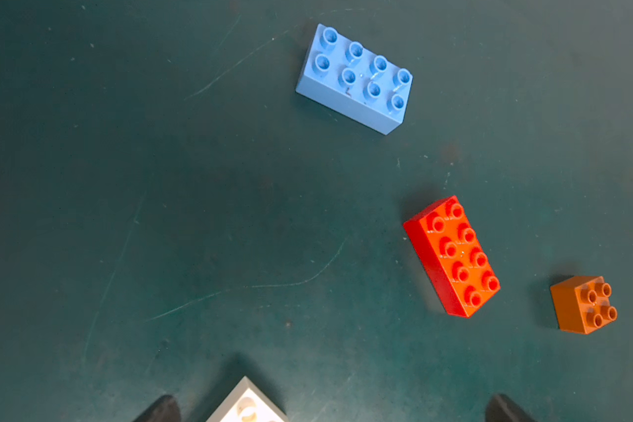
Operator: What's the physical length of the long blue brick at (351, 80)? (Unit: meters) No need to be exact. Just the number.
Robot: 0.06
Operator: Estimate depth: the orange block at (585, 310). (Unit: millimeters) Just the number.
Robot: 228
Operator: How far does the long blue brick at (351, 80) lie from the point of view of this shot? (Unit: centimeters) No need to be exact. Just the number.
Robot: 18
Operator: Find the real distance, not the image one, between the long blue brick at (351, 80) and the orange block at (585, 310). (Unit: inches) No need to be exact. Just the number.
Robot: 8
